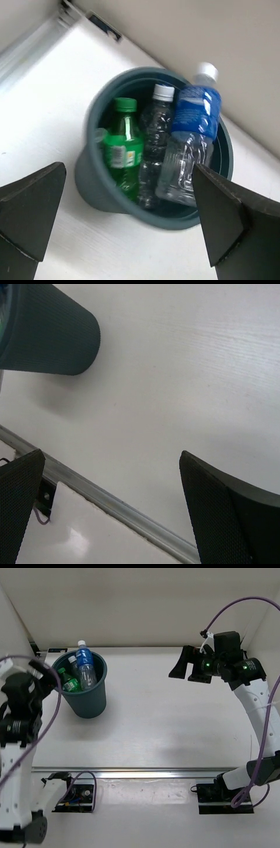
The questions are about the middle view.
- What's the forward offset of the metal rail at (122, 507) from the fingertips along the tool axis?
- 108 mm
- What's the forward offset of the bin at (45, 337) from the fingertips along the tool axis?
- 288 mm
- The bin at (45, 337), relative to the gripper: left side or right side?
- left
